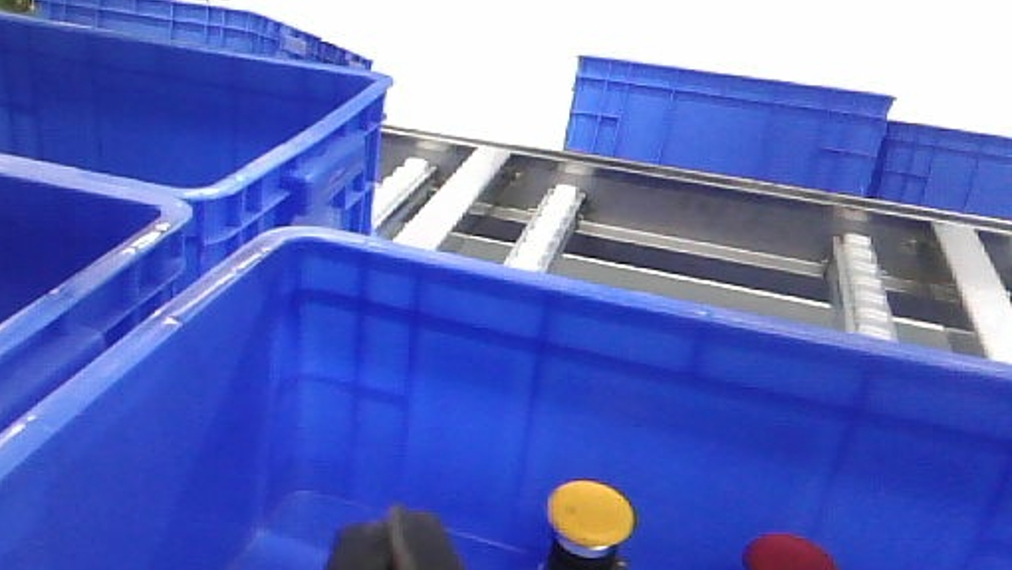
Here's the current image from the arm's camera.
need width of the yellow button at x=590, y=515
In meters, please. 0.037 meters.
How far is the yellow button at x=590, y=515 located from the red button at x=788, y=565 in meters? 0.082 meters.
